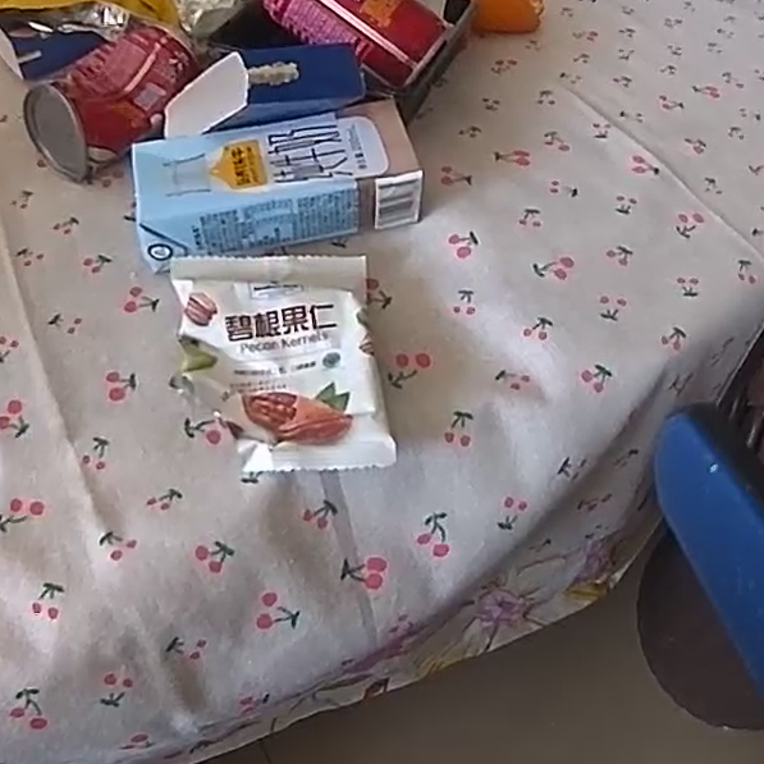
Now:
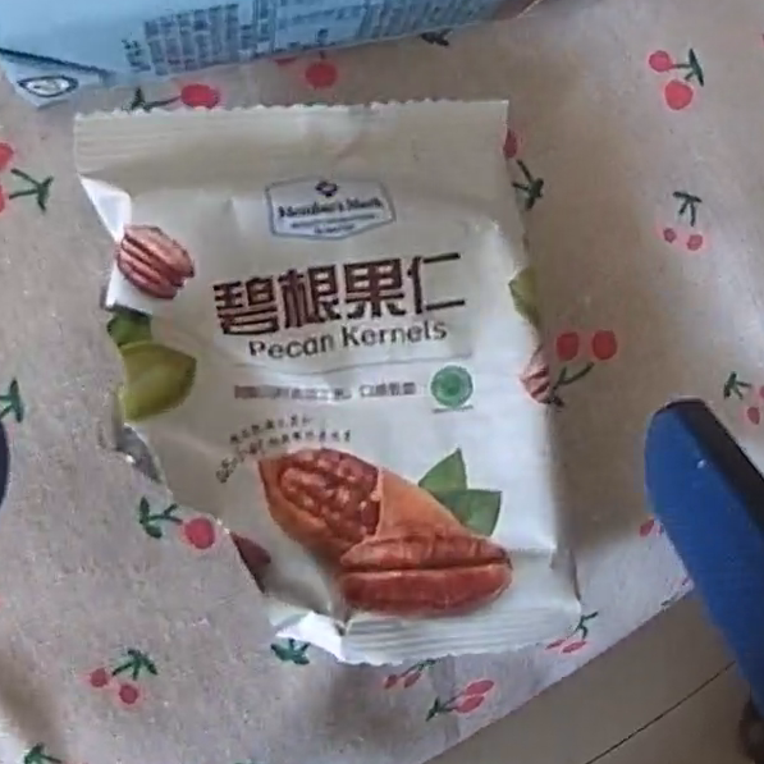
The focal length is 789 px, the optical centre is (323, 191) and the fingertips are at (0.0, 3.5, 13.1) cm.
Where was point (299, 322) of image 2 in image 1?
[262, 335]
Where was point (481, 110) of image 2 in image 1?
[351, 261]
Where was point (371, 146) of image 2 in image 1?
[298, 274]
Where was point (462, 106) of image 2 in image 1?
[342, 259]
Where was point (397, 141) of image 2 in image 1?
[310, 272]
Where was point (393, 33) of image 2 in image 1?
[311, 233]
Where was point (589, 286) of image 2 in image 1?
[412, 334]
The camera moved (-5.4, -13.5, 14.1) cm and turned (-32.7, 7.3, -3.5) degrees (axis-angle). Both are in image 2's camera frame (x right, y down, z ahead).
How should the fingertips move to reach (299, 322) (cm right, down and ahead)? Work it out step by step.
Same point in image 1: (262, 335)
Lens distortion: small
Without the rotation = (262, 335) rotated by (32.7, -7.3, 3.5) degrees = (154, -144)
Shift in y = -144 - 322 = -466 px
Pixels from centre = -144 - 191 = -335 px
Depth = (focal length * move down - pixels from centre * move ahead) / shift = (789 * (-13.5) - (-335) * 14.1) / (-466) = (-10651.5 - (-4723.5)) / (-466) = -5928 / (-466) = 12.7 cm
Right of the camera = (x - centre x) * depth / focal length = (299 - 323) * 12.7 / 789 = -0.4 cm
Down from the camera = (y - centre y) * depth / focal length = (322 - 191) * 12.7 / 789 = 2.1 cm
From the fingertips = (right, down, depth) - fingertips = (-0.4, 2.1, 12.7) - (0.0, 3.5, 13.1) = (-0.4, -1.4, -0.4) cm
Is that point where the fingertips would close? maybe
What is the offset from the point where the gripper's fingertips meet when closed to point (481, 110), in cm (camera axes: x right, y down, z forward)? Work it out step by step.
Same point in image 1: (351, 261)
Lens distortion: small
Without the rotation = (351, 261) rotated by (32.7, -7.3, 3.5) degrees = (255, -225)
Shift in y = -225 - 110 = -335 px
Pixels from centre = -225 - 191 = -416 px
Depth = (focal length * move down - pixels from centre * move ahead) / shift = (789 * (-13.5) - (-416) * 14.1) / (-335) = (-10651.5 - (-5865.6)) / (-335) = -4785.9 / (-335) = 14.3 cm
Right of the camera = (x - centre x) * depth / focal length = (481 - 323) * 14.3 / 789 = 2.9 cm
Down from the camera = (y - centre y) * depth / focal length = (110 - 191) * 14.3 / 789 = -1.5 cm
From the fingertips = (right, down, depth) - fingertips = (2.9, -1.5, 14.3) - (0.0, 3.5, 13.1) = (2.9, -5.0, 1.2) cm
Is that point where the fingertips would close? no
